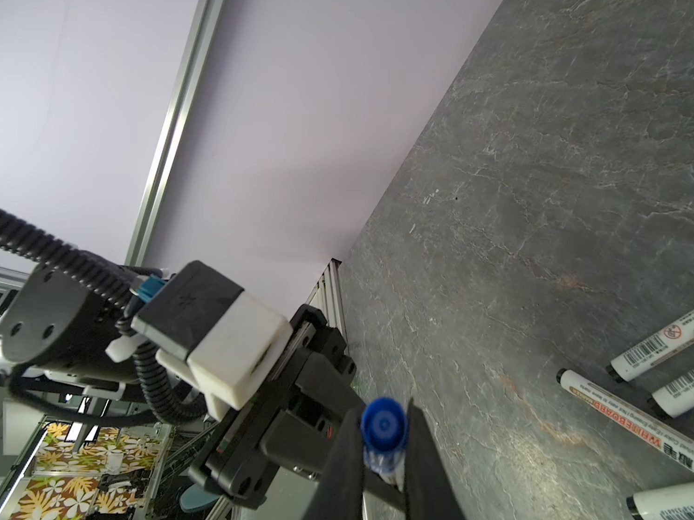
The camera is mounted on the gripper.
Please work out how wide the blue cap @ (383, 421) is. -> Around 1.2 centimeters.
How far is the black cap @ (629, 500) located from the blue cap @ (383, 421)? -> Around 20.5 centimeters.
Check which of the black cap @ (629, 500) and the blue cap @ (383, 421) is farther from the camera. -> The black cap.
